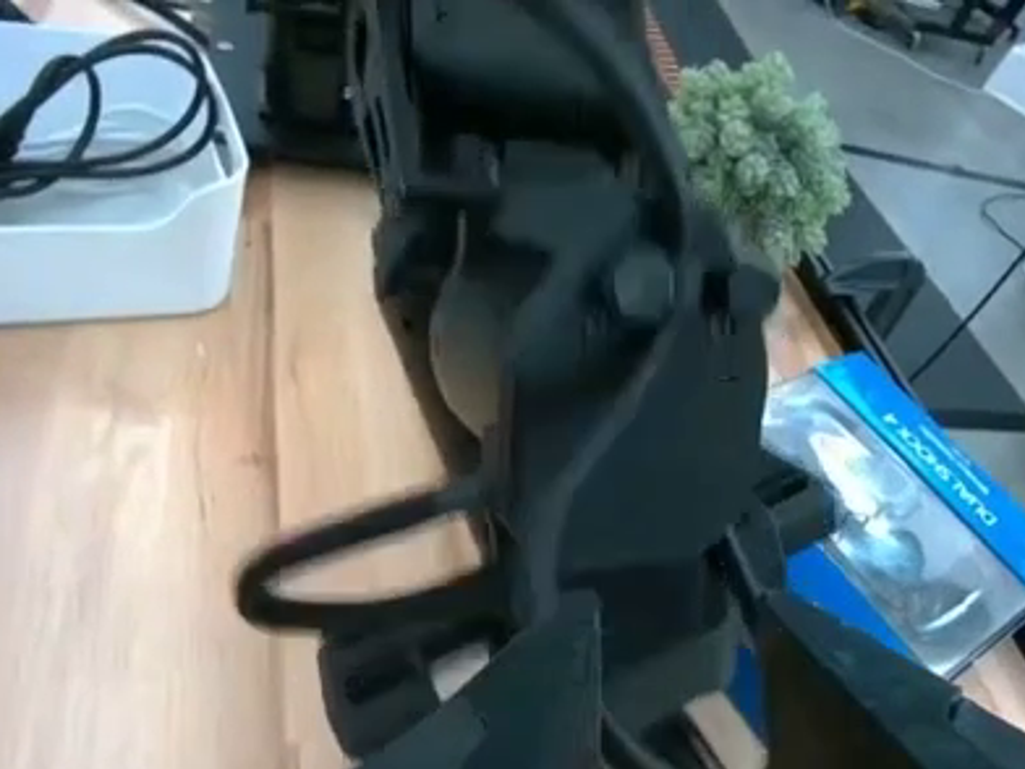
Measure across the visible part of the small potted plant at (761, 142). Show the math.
True size: about 12.8 cm
Endpoints: (737, 69), (799, 258)
Apparent size = sqrt((799 - 737)^2 + (258 - 69)^2) = 199 px
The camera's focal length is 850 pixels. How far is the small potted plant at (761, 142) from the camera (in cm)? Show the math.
Distance = focal length * true size / apparent size = 850 * 12.8 / 199 = 54.7 cm
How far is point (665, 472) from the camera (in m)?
0.187
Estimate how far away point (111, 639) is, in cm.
32.0
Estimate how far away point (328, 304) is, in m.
0.477
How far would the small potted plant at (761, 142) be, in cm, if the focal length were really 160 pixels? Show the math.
Distance = focal length * true size / apparent size = 160 * 12.8 / 199 = 10.3 cm
